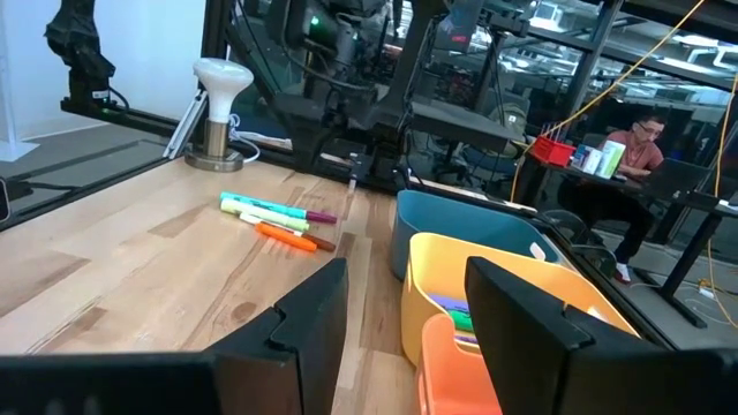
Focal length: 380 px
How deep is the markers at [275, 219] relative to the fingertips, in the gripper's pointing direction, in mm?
372

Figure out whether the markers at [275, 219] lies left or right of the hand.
left

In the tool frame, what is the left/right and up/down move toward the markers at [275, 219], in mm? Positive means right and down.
(-141, 135)

